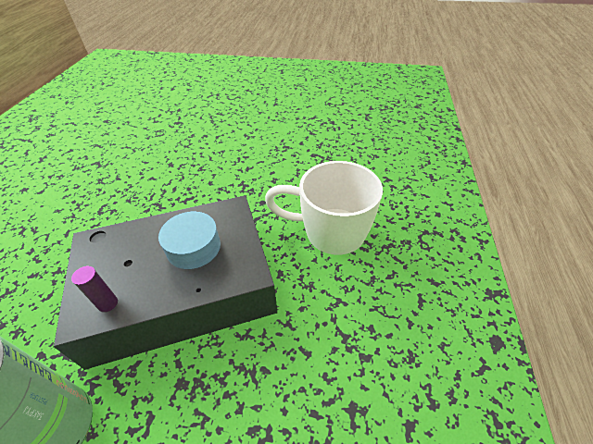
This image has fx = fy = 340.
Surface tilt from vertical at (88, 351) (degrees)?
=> 0
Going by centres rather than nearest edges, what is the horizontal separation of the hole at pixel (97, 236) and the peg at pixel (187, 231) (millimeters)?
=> 102
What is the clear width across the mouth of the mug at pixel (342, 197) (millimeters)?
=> 81
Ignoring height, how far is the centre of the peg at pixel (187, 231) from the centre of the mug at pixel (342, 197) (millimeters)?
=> 162
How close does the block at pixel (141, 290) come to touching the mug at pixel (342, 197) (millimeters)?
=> 21
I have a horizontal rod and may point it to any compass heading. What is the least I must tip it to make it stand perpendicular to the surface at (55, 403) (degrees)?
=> 0
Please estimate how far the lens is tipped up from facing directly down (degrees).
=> 43
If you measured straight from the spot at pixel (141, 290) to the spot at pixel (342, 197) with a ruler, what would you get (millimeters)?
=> 247
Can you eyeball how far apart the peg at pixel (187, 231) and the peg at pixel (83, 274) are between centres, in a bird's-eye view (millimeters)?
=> 87
